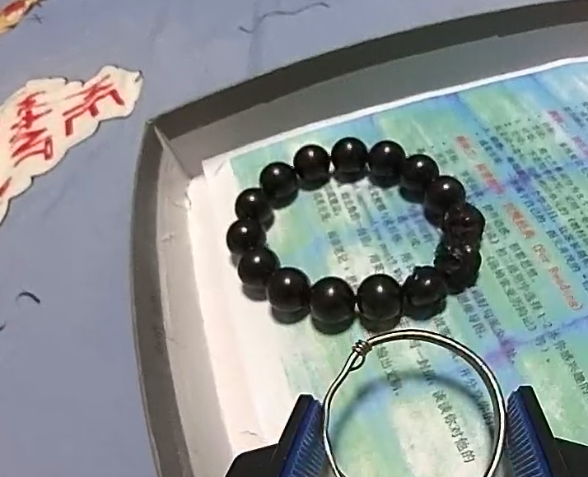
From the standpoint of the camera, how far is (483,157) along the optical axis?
18.8 centimetres

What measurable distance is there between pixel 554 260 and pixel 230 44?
222mm

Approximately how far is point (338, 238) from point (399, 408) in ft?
0.22

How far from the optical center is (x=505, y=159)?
185 mm

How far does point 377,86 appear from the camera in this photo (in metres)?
0.21

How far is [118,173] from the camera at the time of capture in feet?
0.76

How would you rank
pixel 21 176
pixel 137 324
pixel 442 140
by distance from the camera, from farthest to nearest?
1. pixel 21 176
2. pixel 442 140
3. pixel 137 324

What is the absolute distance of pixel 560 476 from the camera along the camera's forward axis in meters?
0.07

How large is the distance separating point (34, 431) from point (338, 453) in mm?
111

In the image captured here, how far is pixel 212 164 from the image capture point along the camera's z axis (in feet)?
0.71

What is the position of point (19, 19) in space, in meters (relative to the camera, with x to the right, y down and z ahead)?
(-0.300, -0.227, 0.440)

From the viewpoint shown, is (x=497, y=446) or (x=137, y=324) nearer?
(x=497, y=446)

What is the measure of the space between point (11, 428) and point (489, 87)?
24.5 cm

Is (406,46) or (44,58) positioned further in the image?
(44,58)

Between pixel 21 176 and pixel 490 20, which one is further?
pixel 21 176

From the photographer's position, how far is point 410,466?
12.3cm

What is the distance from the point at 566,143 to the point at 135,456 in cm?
19.9

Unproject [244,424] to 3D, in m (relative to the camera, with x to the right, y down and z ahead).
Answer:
(-0.016, 0.054, 0.143)

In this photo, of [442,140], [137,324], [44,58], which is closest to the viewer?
[137,324]

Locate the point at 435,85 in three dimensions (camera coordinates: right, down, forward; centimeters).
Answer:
(6.1, -7.0, 21.6)

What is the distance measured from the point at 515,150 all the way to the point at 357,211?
0.07 m

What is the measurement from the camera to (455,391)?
0.437 ft

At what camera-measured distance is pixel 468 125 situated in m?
0.20
